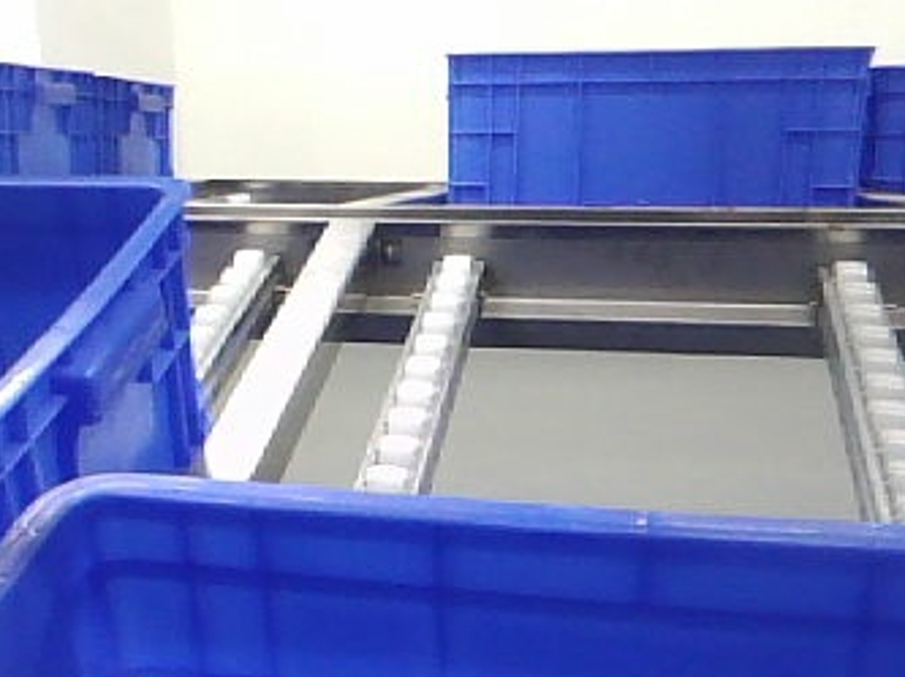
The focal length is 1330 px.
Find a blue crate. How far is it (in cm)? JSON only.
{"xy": [754, 126], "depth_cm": 141.1}
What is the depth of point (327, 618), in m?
0.489
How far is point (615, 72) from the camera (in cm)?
142.8
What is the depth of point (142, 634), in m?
0.513
